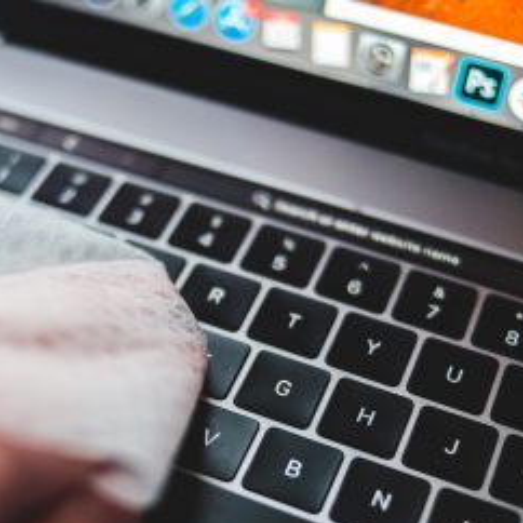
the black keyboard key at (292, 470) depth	31.8cm.
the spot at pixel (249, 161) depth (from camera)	37.5cm.
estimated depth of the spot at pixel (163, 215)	36.1cm.
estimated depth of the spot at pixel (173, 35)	37.8cm.
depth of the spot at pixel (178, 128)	38.3cm.
